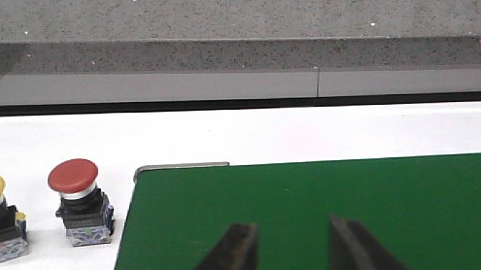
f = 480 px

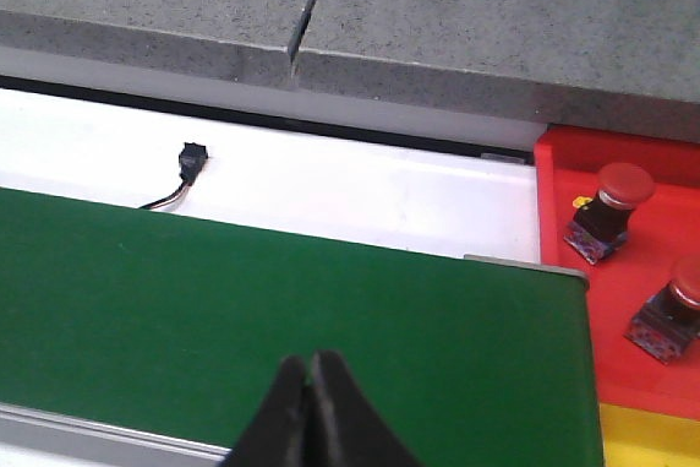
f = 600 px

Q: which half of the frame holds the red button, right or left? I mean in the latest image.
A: right
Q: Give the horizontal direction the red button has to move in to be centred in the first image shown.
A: right
